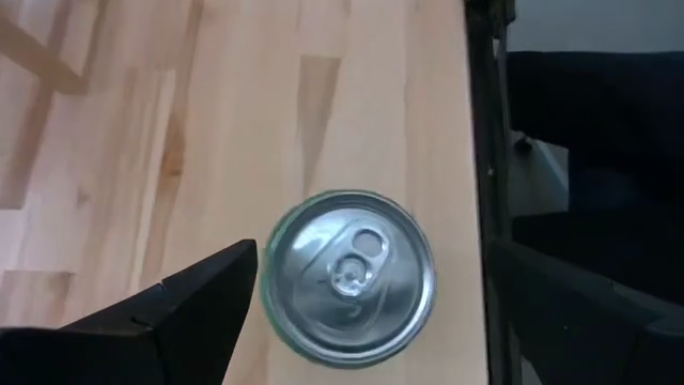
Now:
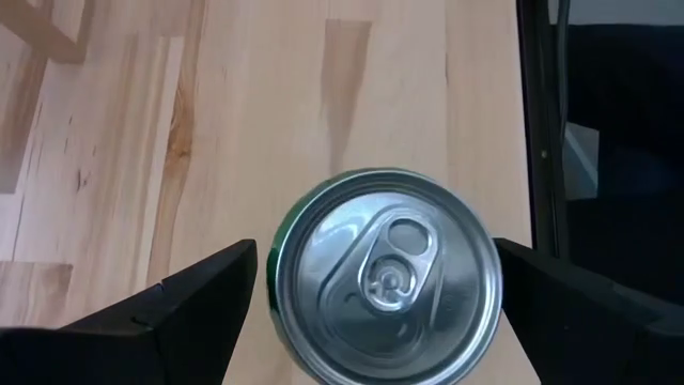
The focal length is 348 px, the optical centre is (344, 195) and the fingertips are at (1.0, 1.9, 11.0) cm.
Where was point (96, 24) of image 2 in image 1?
[99, 59]
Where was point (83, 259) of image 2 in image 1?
[84, 266]
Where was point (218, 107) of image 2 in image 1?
[206, 131]
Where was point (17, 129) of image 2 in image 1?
[26, 153]
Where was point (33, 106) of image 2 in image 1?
[41, 132]
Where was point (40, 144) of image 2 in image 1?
[46, 166]
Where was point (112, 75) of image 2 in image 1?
[112, 104]
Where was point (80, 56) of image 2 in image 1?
[84, 88]
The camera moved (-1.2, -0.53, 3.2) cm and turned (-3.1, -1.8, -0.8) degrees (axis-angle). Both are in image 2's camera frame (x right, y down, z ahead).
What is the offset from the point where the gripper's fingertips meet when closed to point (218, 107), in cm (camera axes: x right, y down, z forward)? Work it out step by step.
Match in image 1: (206, 131)
Lens distortion: small
Without the rotation = (206, 131) rotated by (3.1, 1.8, 0.8) degrees = (218, 110)
Parallax in y = 110 - 107 = 3 px, too small to triangulate
Depth ≈ 22.4 cm
Right of the camera = (x - centre x) × depth / focal length = (218 - 344) × 22.4 / 348 = -8.1 cm
Down from the camera = (y - centre y) × depth / focal length = (107 - 195) × 22.4 / 348 = -5.7 cm
From the fingertips = (right, down, depth) - fingertips = (-8.1, -5.7, 22.4) - (1.0, 1.9, 11.0) = (-9.1, -7.6, 11.4) cm
Would closing now pinch that exact spot? no
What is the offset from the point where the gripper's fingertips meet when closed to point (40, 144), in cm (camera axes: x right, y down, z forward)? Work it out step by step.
Match in image 1: (46, 166)
Lens distortion: small
Without the rotation = (46, 166) rotated by (3.1, 1.8, 0.8) degrees = (63, 144)
Parallax in x = 63 - 40 = 23 px
Pixels from centre = 63 - 344 = -281 px
Depth = (focal length × move right - pixels from centre × move ahead) / parallax = (348 × (-1.2) - (-281) × 3.2) / 23 = (-417.6 - (-899.2)) / 23 = 481.6 / 23 = 20.9 cm
Right of the camera ≈ -18.6 cm
Down from the camera ≈ -3.1 cm
From the fingertips = (right, down, depth) - fingertips = (-18.6, -3.1, 20.9) - (1.0, 1.9, 11.0) = (-19.6, -5.0, 9.9) cm
Would closing now pinch that exact spot? no
